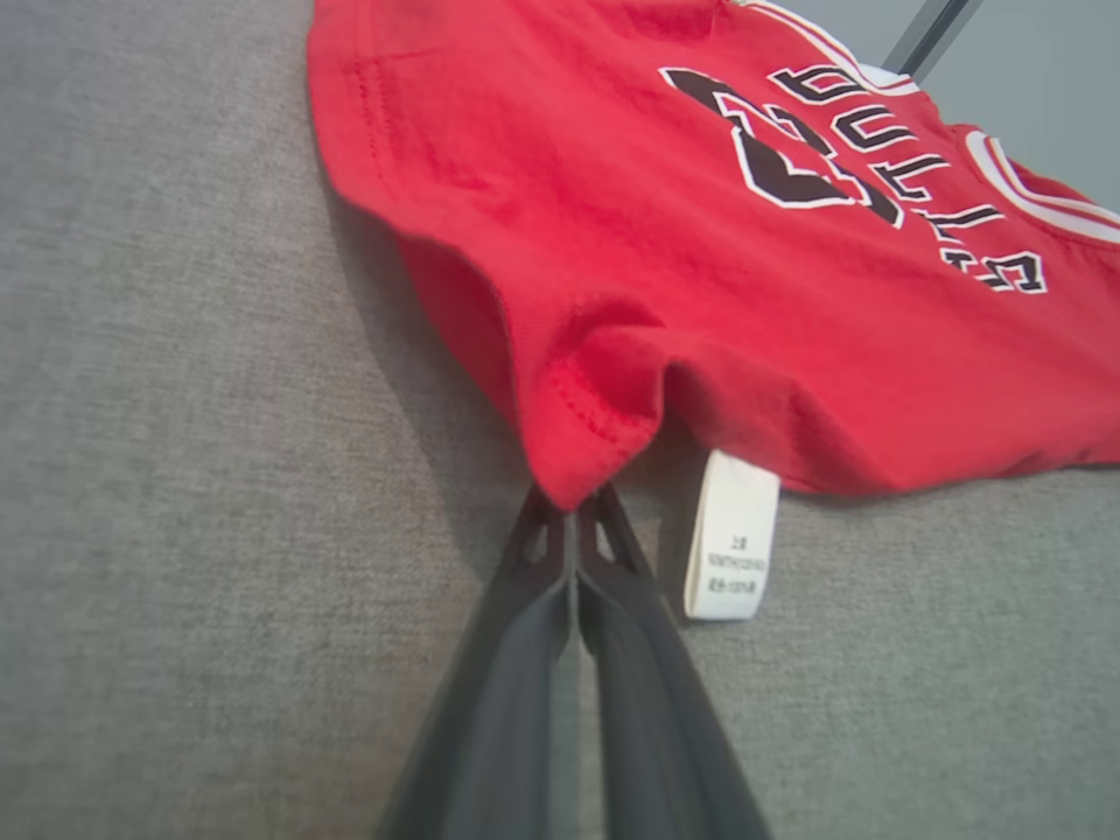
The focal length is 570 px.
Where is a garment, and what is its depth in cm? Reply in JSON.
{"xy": [714, 237], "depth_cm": 16.5}
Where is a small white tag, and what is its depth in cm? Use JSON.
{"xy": [735, 511], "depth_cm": 11.9}
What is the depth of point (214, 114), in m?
0.13
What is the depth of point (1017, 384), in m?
0.20
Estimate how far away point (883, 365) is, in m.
0.17
